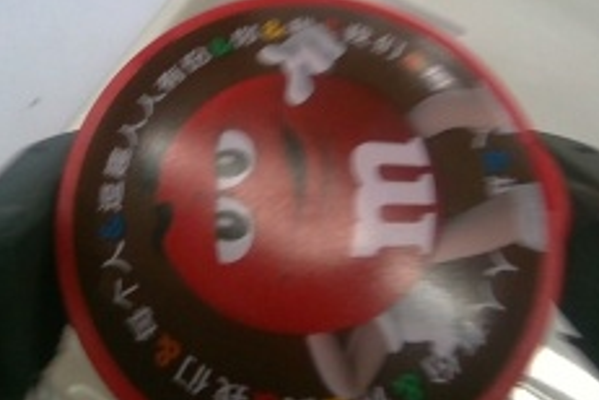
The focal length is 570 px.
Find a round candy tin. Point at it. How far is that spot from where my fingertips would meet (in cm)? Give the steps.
Where the fingertips would meet: pixel (297, 165), depth ≈ 11.2 cm
Round candy tin: pixel (312, 198), depth ≈ 7.5 cm
Forward = object depth - fingertip depth = 7.5 - 11.2 = -3.7 cm
Right of the fingertips ≈ -0.1 cm
Down from the fingertips ≈ 0.2 cm
Distance = sqrt(forward^2 + right^2 + down^2) = sqrt((-3.7)^2 + (-0.1)^2 + 0.2^2) = 3.7 cm
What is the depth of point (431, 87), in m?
0.080
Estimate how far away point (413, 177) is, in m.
0.076
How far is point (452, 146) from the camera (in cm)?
7.7
